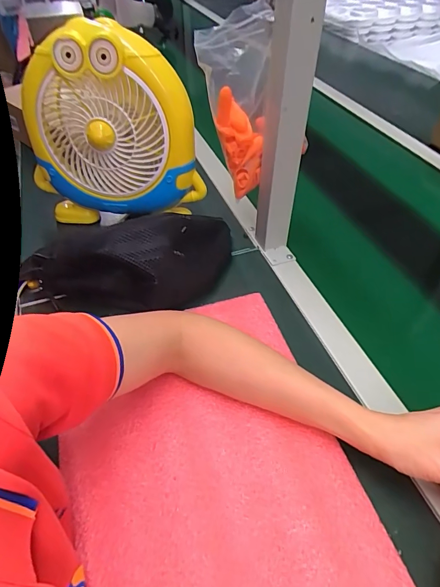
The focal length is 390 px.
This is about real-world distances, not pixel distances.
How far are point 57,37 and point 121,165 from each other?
165mm

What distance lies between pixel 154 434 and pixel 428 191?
2.529ft

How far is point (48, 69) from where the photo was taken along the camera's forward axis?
1.616 feet

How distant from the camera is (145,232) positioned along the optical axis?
0.52 metres

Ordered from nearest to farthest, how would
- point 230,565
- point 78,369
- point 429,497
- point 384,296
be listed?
point 78,369
point 230,565
point 429,497
point 384,296

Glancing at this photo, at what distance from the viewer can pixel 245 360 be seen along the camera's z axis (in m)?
0.39

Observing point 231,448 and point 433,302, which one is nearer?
point 231,448

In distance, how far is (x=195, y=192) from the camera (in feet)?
1.96

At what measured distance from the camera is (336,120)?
1003 millimetres

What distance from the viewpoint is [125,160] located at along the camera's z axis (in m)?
0.56

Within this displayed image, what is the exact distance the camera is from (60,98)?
581mm

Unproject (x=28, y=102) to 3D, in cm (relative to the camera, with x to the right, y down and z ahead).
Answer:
(-26.3, -26.1, 53.2)

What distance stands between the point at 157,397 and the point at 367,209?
60.0cm

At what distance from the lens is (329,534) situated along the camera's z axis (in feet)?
1.06

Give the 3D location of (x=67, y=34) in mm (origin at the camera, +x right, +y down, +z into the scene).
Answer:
(-185, -313, 470)

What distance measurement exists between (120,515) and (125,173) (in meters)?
0.44

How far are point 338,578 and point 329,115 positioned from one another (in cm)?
102.0

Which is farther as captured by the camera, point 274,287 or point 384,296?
point 384,296

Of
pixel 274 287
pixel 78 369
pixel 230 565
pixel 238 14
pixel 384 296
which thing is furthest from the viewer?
pixel 384 296

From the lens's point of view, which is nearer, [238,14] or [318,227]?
[238,14]

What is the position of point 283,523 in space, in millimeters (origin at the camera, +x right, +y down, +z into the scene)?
(54, 196, 332)

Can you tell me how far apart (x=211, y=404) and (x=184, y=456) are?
0.06m

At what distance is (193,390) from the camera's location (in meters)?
0.42
